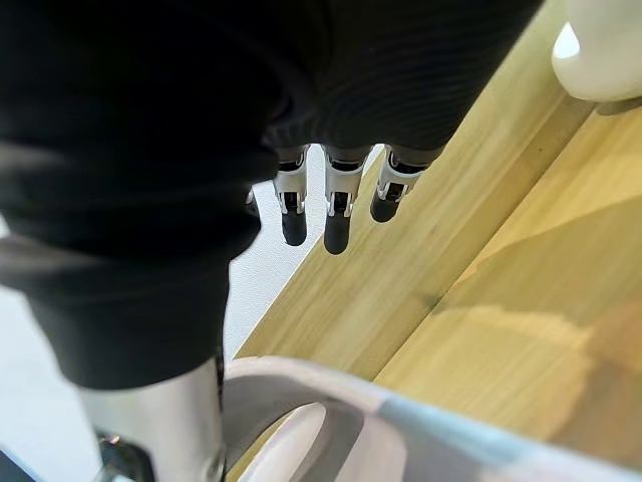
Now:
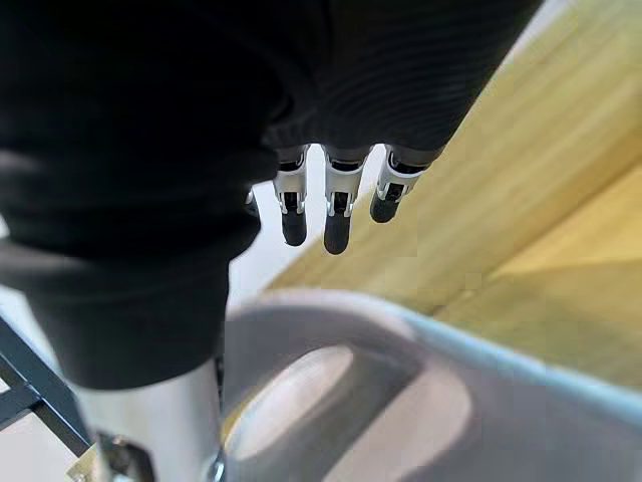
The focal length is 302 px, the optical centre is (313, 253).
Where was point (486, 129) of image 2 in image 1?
hidden
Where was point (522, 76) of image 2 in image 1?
hidden
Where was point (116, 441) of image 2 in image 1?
on the gripper
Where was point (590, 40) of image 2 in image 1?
hidden
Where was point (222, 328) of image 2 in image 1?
on the gripper
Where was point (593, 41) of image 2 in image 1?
hidden
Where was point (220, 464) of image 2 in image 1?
on the gripper
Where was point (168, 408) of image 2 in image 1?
on the gripper
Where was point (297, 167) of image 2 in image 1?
on the gripper
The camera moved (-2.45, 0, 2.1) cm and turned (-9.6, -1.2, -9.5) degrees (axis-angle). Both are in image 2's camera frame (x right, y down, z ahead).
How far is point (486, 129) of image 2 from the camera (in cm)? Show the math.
Match in image 1: hidden, so can't triangulate
Depth ≈ 14.0 cm
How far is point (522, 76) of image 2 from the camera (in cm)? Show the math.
Match in image 1: hidden, so can't triangulate
Depth ≈ 13.3 cm
